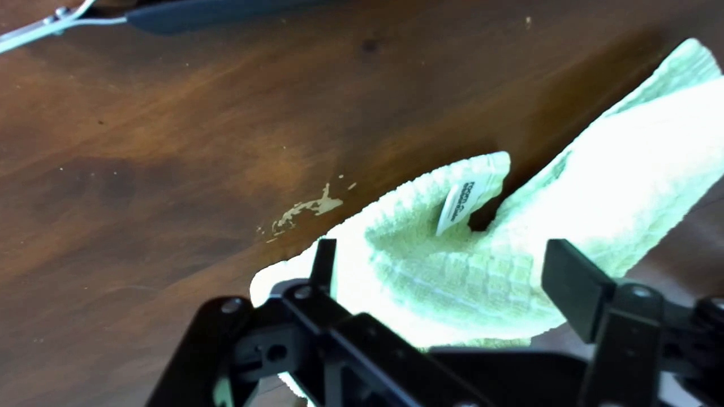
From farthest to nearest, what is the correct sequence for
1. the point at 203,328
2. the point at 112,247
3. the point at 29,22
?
the point at 112,247, the point at 29,22, the point at 203,328

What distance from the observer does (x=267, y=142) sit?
188 millimetres

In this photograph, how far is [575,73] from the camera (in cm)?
20.0

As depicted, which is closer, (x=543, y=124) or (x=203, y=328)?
(x=203, y=328)

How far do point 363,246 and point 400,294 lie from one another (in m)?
0.026

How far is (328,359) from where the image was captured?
95 mm

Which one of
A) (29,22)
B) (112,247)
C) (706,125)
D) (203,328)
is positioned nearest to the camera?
(203,328)

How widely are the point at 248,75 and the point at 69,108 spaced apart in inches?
2.74

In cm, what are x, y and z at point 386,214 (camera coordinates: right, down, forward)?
(1.0, 0.4, 19.3)

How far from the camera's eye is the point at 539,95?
0.667 feet

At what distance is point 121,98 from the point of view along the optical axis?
0.163 metres

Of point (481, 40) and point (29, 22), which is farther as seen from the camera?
point (481, 40)

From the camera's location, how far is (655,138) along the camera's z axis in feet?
0.583

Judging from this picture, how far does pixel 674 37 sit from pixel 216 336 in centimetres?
23.7

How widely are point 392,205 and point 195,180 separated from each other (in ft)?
0.303

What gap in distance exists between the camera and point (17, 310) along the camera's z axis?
218 mm

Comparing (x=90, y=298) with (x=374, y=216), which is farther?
(x=90, y=298)

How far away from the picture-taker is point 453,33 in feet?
0.574

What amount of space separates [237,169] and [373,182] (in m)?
0.068

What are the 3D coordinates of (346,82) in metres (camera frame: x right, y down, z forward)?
(-0.008, -0.053, 0.179)

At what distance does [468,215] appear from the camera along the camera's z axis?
0.750ft

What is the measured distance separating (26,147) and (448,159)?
0.611 ft

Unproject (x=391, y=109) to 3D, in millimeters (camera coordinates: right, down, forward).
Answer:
(12, -44, 191)
